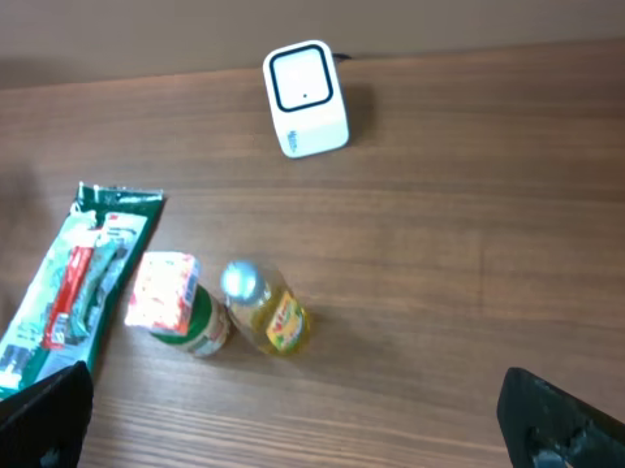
The point at (33,414) sits 0.072m from the camera.
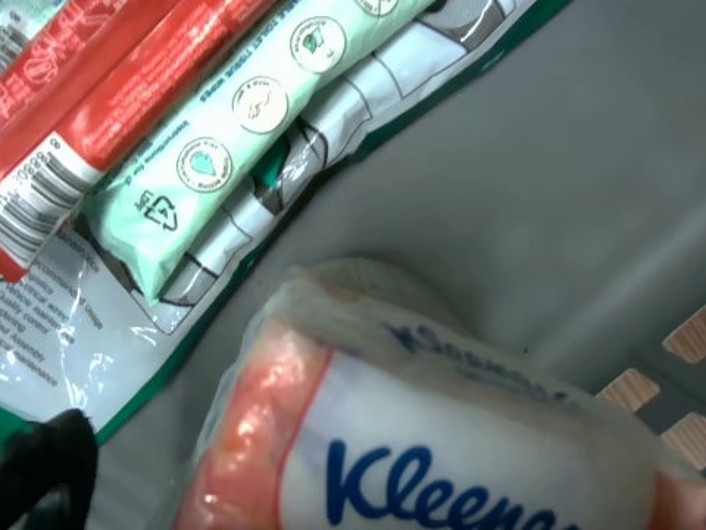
The point at (689,147) sits 0.149m from the camera.
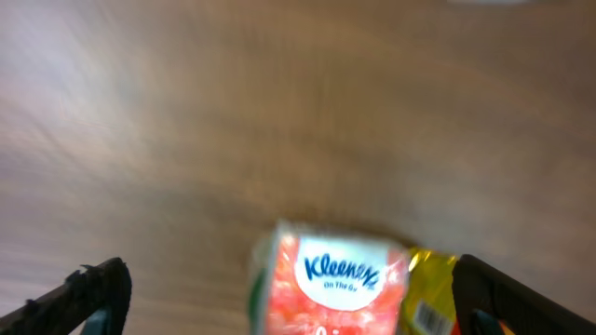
The point at (140,183) sits 0.203m from the camera.
